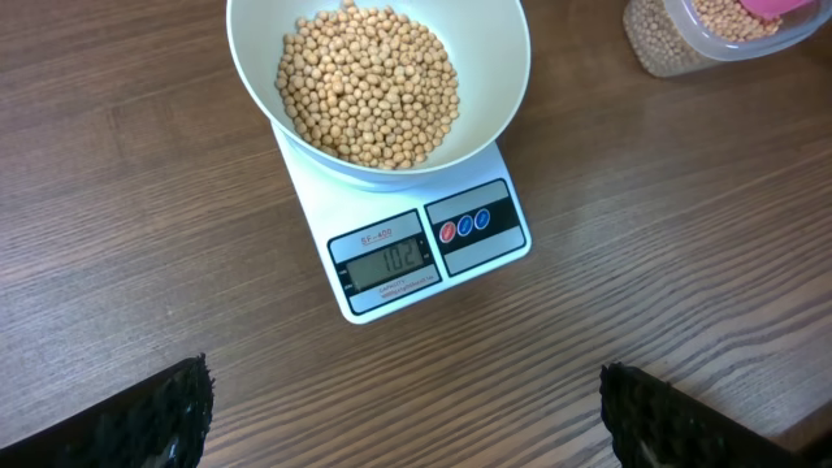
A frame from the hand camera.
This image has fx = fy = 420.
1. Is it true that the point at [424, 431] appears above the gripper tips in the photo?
no
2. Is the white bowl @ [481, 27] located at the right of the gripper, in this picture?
yes
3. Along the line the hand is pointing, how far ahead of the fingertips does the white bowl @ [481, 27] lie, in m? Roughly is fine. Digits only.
0.24
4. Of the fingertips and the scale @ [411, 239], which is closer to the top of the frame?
the scale @ [411, 239]
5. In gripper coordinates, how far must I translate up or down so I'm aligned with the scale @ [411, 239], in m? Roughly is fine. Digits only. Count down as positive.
0.06
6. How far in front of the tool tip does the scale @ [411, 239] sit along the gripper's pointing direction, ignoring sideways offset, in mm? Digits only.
196
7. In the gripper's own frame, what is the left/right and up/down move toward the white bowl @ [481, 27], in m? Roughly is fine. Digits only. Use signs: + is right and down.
(0.04, -0.07)
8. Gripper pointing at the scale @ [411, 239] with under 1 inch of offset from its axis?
no
